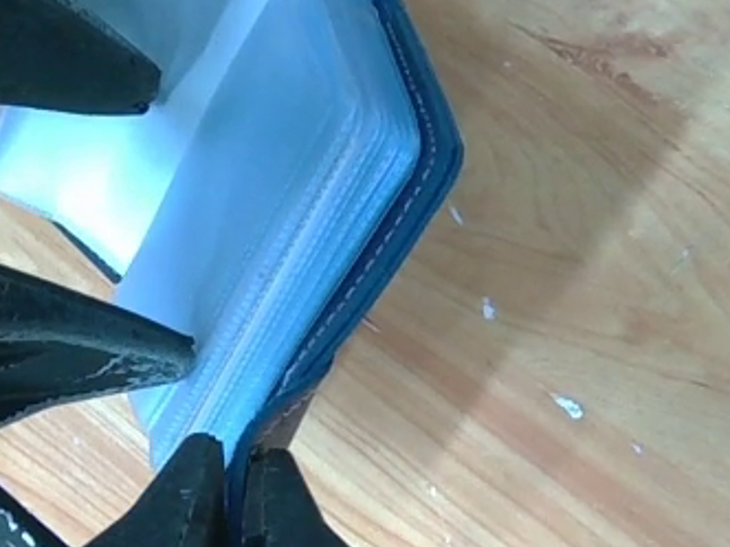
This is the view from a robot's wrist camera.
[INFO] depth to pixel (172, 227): 8.5 inches.
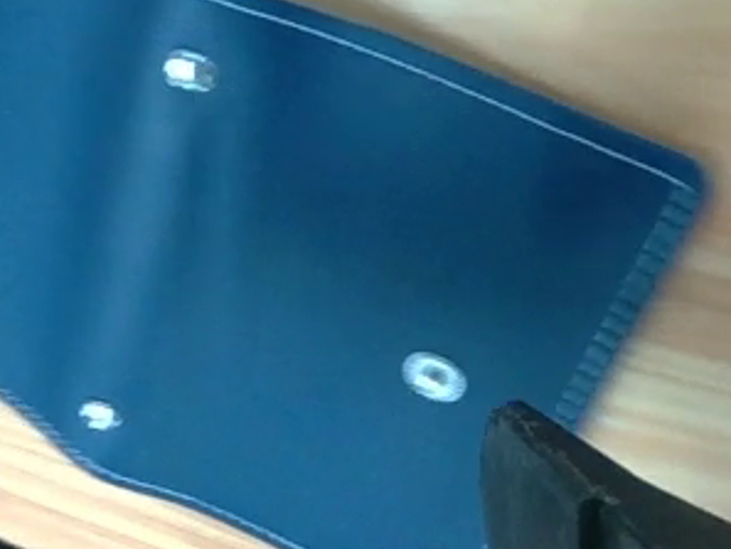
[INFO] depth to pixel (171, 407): 7.9 inches.
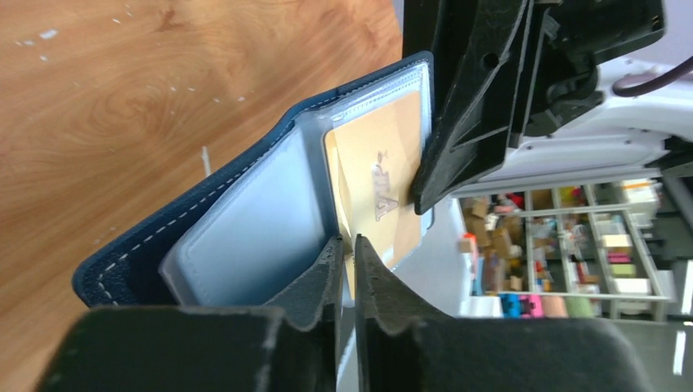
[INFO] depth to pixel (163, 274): 3.5 inches.
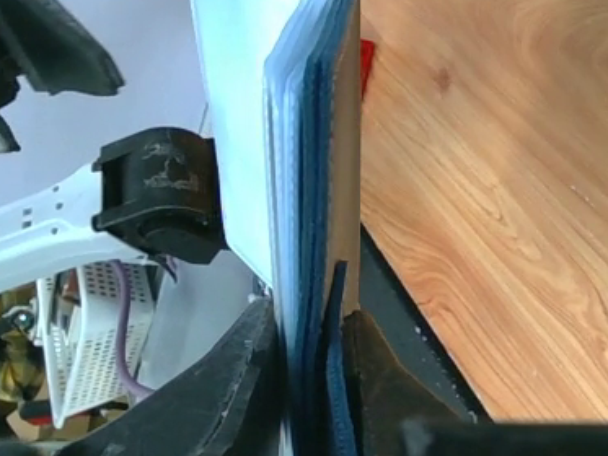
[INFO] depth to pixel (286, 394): 4.5 inches.
